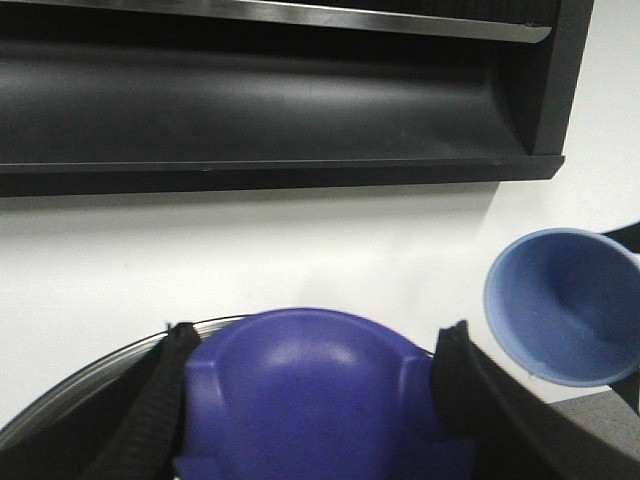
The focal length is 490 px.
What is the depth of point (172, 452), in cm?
9.4
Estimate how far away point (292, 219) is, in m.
0.452
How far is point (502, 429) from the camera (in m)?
0.080
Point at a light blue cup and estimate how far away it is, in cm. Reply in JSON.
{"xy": [563, 285], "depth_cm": 30.7}
